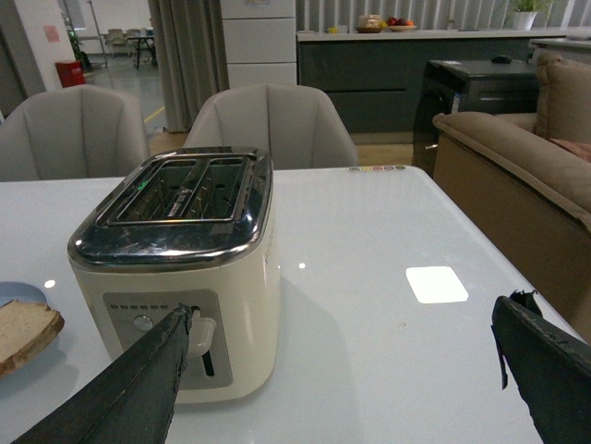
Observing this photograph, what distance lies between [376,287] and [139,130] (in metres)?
0.807

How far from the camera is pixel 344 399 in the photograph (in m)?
0.371

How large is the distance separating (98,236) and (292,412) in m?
0.242

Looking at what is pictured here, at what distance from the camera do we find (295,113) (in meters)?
1.049

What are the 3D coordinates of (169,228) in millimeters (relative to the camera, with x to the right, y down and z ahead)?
(-98, 1, 281)

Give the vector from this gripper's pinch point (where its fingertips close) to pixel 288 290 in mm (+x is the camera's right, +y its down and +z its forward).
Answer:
(-19, 68, 415)

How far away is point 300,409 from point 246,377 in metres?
0.074

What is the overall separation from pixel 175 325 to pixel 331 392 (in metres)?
0.329

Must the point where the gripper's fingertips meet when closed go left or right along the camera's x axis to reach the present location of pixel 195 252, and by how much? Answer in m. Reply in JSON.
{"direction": "left", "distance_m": 0.079}

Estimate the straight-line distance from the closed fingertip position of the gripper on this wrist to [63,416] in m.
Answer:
0.062

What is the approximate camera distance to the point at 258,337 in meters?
0.321

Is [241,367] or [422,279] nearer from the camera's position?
[241,367]

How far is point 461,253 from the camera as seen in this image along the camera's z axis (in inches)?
23.07

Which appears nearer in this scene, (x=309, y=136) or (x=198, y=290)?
(x=198, y=290)

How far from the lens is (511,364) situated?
9.2 cm

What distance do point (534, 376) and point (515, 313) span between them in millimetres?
14

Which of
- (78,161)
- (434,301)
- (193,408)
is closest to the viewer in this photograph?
(193,408)

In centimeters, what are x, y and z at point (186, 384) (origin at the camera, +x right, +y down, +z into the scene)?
(-9.5, 13.6, 31.6)

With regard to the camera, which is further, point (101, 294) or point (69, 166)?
point (69, 166)

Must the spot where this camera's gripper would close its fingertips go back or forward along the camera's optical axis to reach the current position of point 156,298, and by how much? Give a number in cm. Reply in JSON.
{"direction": "forward", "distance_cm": 16.5}

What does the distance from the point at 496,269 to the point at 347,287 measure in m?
0.231

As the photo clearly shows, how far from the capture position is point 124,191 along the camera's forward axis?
0.347 metres

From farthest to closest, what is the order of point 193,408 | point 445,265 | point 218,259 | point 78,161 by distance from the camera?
point 78,161
point 445,265
point 193,408
point 218,259

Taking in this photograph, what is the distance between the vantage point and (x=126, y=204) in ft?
1.070

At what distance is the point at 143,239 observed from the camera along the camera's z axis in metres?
0.270

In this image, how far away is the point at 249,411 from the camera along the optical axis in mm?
360

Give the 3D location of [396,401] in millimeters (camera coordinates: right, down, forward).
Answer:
(100, 177, 368)
